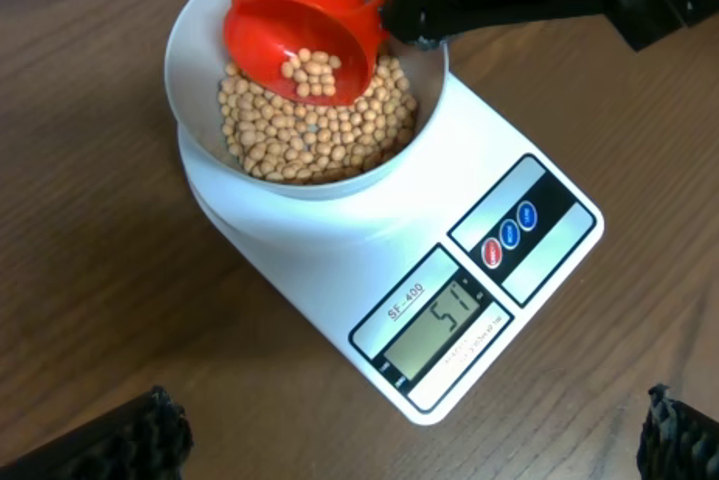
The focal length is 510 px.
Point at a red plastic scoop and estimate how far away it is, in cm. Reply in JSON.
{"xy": [298, 10], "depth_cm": 20.4}
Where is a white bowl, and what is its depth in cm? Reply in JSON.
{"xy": [194, 47], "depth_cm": 22.0}
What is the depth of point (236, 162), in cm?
23.2
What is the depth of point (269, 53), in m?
0.227
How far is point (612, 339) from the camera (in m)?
0.277
